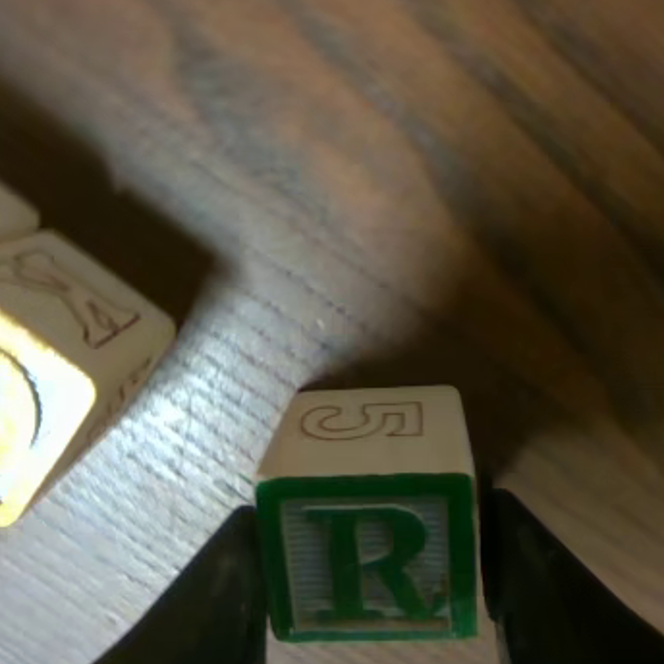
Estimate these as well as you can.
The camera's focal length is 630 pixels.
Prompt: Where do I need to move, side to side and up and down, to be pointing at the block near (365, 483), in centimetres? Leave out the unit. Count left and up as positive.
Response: (-0.1, +1.6)

